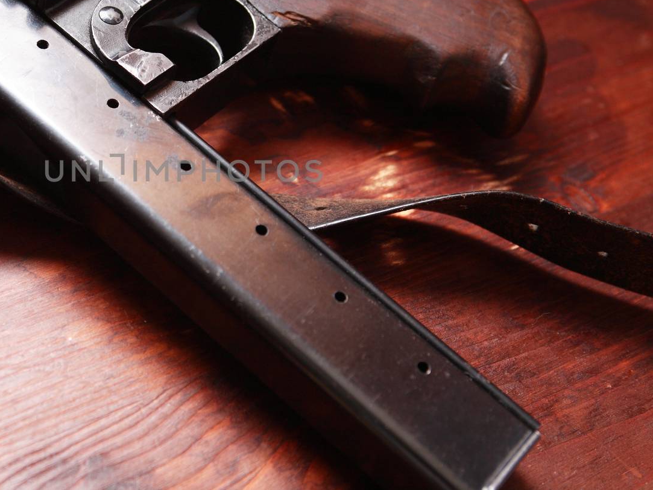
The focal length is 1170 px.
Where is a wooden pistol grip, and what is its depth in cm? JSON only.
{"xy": [400, 25], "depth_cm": 41.0}
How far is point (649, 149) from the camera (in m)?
0.445
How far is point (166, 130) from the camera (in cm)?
36.7
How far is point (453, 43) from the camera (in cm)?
40.8
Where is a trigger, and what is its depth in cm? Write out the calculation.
Location: (191, 29)
Edge pixels: (162, 18), (224, 53)
Span in the image = sqrt((224 - 162)^2 + (53 - 18)^2) = 71 px
Actual span: about 2.4 cm
Distance from the camera = focal length * actual span / span in the image = 1170 * 2.4 / 71 = 39.5 cm
